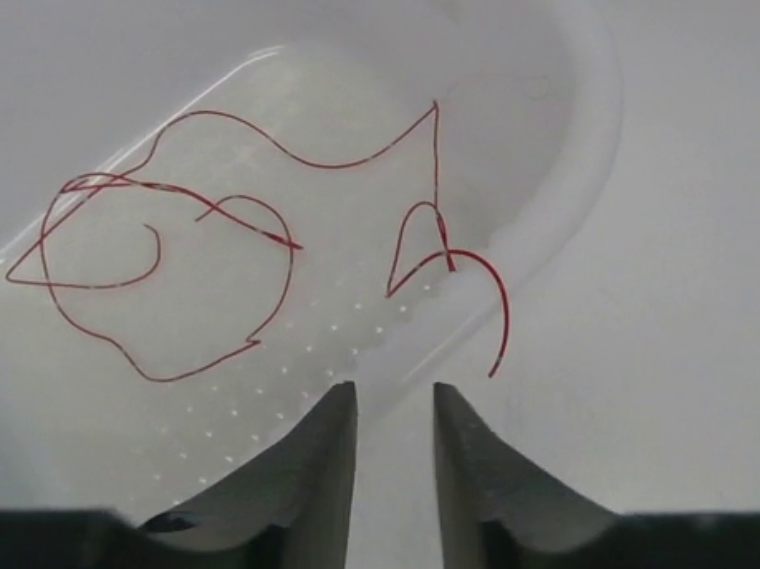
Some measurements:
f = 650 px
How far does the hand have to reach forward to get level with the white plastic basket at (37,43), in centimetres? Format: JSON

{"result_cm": 24}

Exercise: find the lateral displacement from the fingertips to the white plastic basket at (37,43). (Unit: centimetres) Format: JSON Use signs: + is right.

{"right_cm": -18}

